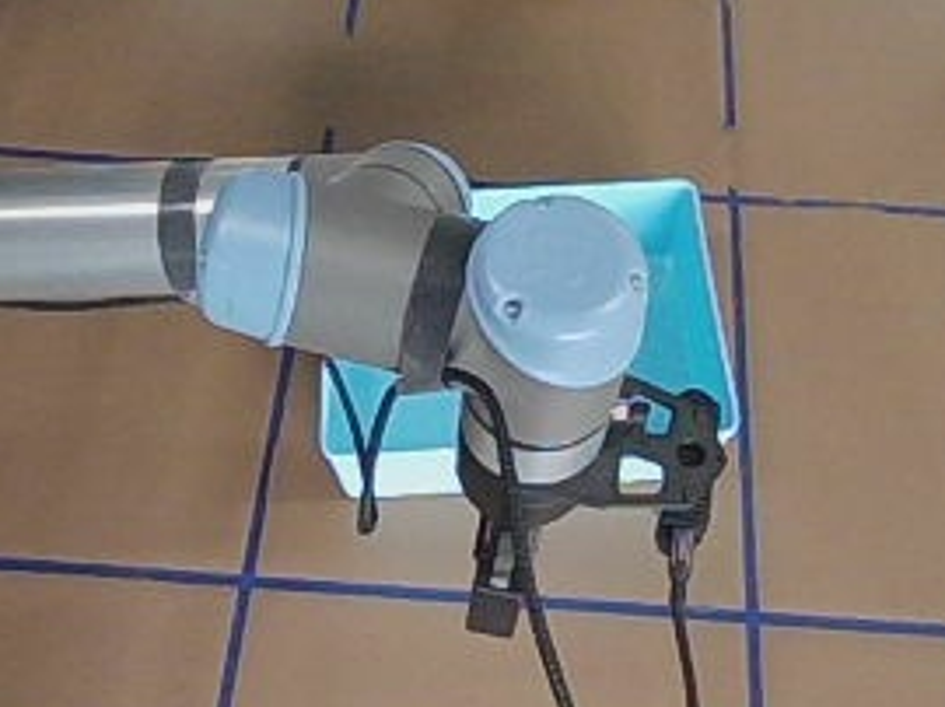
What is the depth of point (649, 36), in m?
1.353
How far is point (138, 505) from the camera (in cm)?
105.9
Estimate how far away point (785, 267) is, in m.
1.195
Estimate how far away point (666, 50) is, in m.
1.350
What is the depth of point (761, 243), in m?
1.210
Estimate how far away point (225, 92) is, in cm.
131.4
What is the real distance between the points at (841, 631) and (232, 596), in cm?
47.6
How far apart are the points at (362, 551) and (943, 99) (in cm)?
73.6
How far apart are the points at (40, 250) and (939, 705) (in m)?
0.728
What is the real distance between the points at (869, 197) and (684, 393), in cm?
63.5
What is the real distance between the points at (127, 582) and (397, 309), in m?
0.594
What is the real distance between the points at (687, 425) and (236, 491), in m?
0.523
